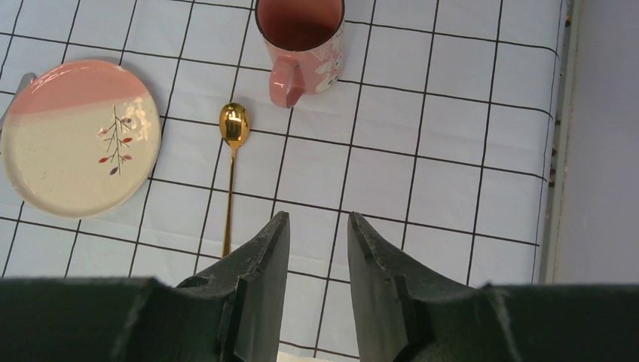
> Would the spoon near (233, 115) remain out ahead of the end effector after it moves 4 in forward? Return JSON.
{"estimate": true}
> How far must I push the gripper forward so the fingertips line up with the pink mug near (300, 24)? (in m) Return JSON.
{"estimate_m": 0.295}
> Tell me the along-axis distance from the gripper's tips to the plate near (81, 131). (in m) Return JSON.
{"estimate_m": 0.235}
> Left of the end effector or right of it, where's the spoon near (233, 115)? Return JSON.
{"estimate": "left"}
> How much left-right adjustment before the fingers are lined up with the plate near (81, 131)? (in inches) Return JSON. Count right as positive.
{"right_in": -12.4}
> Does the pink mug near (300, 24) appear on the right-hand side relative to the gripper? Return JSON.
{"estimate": false}
